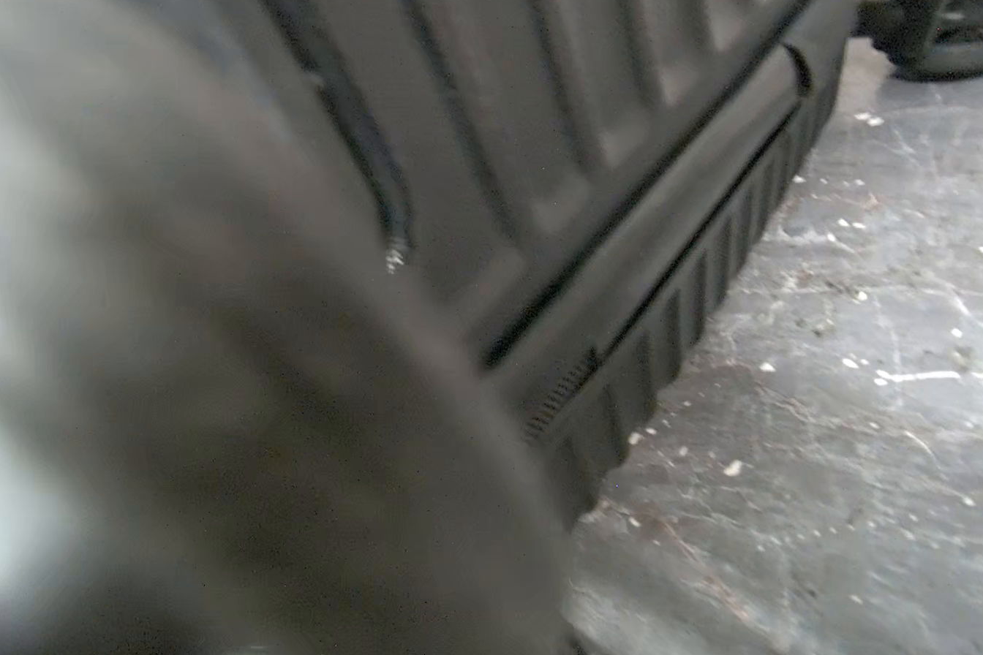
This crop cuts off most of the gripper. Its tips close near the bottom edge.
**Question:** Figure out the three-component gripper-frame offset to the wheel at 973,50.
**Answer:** right: 9.8in / up: 4.0in / forward: 8.4in

